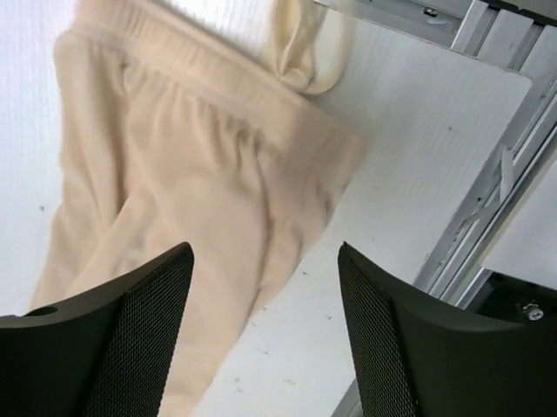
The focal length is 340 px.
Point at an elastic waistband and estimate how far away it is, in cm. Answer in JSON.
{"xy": [140, 28], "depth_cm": 20.4}
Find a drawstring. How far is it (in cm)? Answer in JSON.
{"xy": [294, 22], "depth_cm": 19.8}
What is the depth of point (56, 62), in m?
0.21
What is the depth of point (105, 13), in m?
0.20
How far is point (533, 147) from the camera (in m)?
0.23
